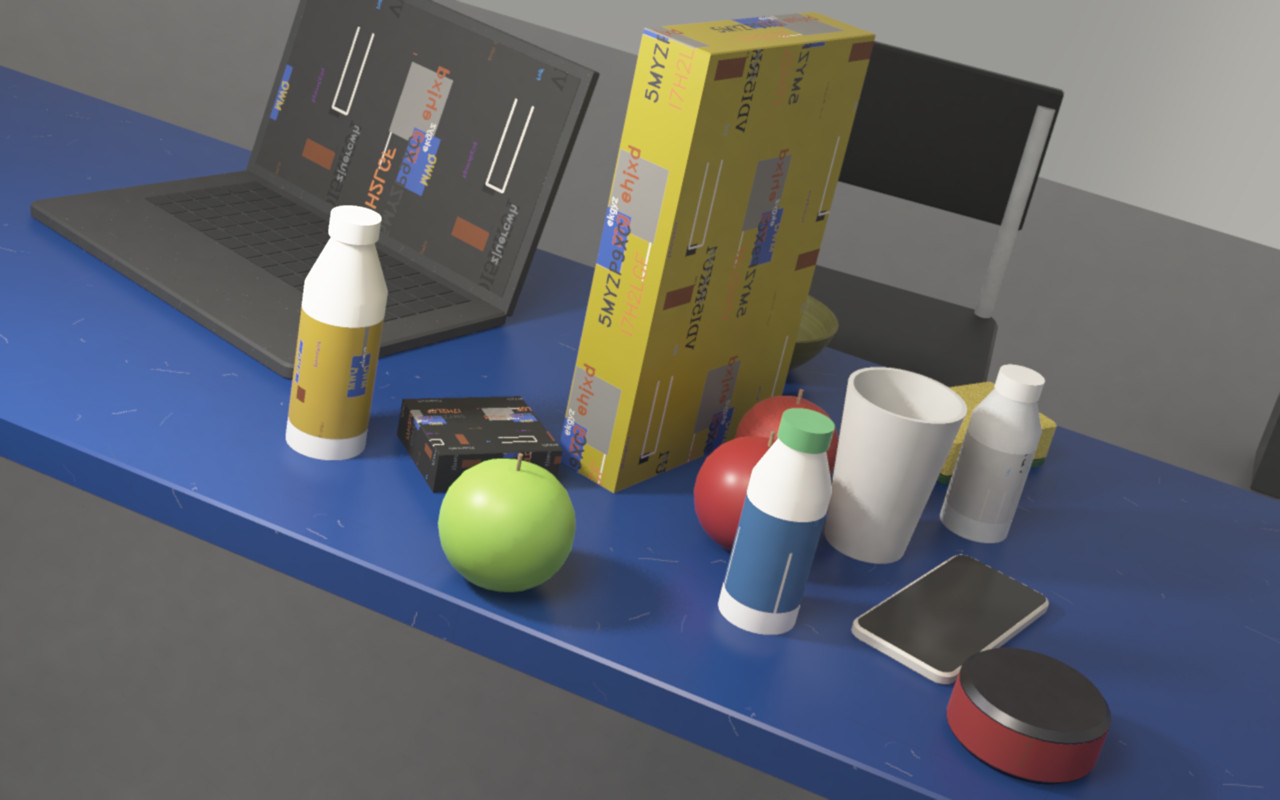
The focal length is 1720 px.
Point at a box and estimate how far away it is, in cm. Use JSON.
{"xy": [472, 436], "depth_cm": 109.2}
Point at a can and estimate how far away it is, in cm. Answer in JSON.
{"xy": [1028, 715], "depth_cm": 91.8}
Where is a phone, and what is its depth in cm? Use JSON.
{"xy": [949, 617], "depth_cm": 104.7}
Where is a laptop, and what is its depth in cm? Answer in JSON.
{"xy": [377, 141], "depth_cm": 139.9}
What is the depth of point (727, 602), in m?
1.009
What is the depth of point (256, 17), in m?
5.304
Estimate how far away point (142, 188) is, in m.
1.400
